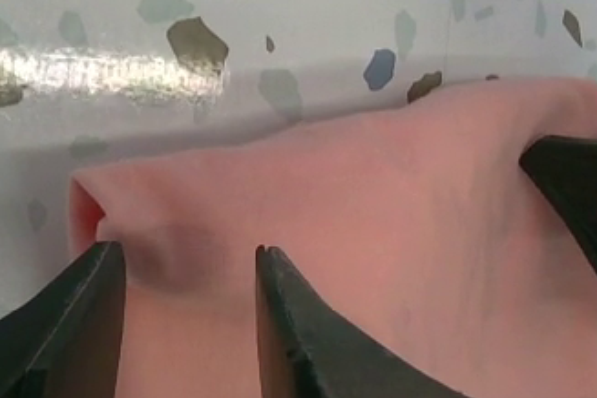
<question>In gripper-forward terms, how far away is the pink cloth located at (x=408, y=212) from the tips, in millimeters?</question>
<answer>35 mm.</answer>
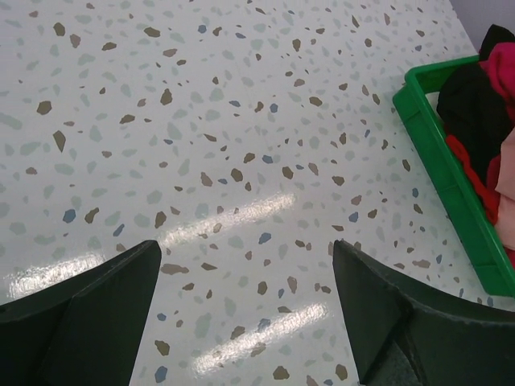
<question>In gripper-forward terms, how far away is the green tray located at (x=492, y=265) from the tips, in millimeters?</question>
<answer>135 mm.</answer>
